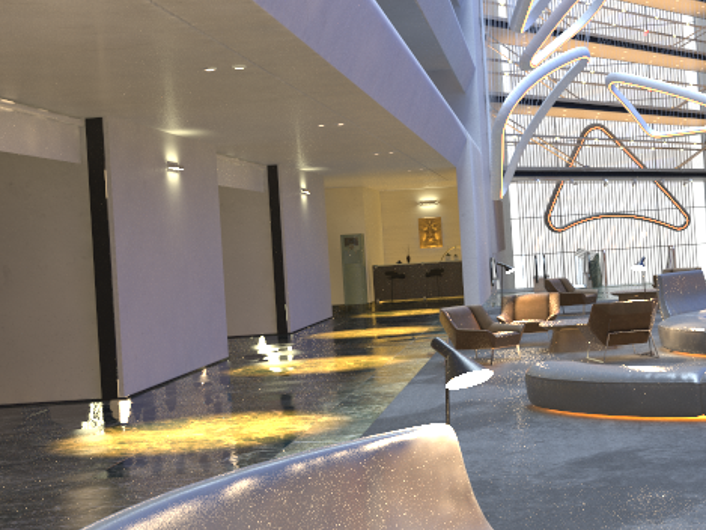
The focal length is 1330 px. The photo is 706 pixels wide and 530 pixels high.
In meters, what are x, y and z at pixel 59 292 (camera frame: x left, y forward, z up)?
(3.54, 16.80, -0.33)

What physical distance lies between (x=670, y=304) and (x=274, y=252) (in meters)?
10.6

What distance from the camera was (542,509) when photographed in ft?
26.3

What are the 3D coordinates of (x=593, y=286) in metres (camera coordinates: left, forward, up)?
(-7.27, 39.87, -0.67)

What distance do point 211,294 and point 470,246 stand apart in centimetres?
1220

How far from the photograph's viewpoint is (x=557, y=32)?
1887 inches

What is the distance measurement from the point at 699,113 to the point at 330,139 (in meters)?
37.5

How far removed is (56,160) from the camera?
1678cm

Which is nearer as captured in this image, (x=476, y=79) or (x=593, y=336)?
(x=593, y=336)

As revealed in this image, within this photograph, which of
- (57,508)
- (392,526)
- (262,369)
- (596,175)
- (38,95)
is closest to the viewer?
(392,526)

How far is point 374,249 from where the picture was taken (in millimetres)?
41586

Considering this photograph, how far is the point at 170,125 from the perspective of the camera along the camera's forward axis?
60.2ft

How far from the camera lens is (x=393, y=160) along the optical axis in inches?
1119

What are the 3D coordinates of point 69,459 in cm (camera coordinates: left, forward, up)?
(240, 1185, -166)

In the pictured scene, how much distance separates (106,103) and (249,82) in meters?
2.08

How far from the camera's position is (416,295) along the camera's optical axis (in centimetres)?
3957

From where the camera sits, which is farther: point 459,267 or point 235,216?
point 459,267

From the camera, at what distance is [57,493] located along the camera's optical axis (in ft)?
33.4

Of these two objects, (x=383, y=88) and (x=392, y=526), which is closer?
(x=392, y=526)

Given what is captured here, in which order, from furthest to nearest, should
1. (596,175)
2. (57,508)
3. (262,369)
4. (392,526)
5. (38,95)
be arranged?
1. (596,175)
2. (262,369)
3. (38,95)
4. (57,508)
5. (392,526)

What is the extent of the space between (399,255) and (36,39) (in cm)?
3341

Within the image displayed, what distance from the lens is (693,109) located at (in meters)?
55.7

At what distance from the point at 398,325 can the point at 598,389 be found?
15.9 m
